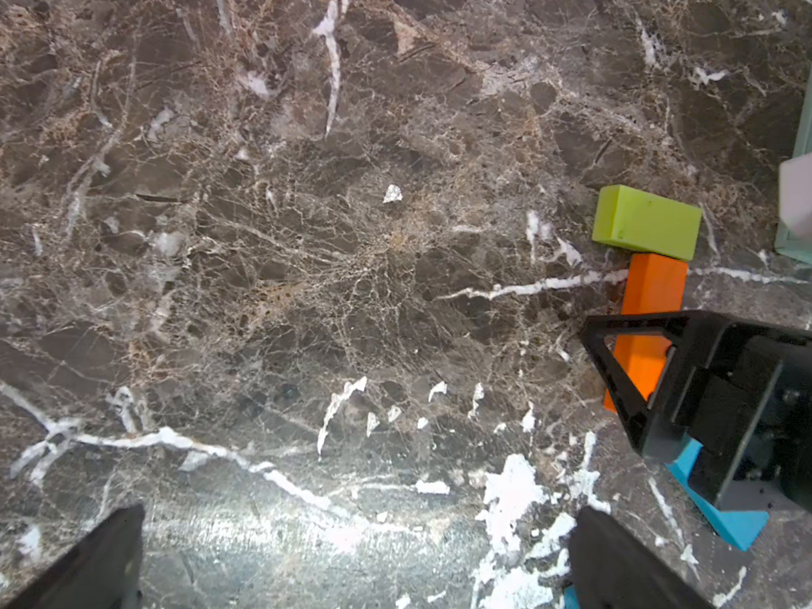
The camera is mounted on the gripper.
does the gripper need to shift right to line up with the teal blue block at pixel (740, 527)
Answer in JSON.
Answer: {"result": true}
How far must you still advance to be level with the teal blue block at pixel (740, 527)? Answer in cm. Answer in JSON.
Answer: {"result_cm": 12.8}
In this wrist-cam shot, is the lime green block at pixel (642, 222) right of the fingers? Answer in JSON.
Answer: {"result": true}
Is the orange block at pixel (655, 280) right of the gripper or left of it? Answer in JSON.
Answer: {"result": "right"}
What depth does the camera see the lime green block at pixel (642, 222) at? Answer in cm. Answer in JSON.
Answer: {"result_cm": 25.5}
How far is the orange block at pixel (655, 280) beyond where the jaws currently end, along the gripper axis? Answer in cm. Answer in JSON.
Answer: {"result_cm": 17.0}
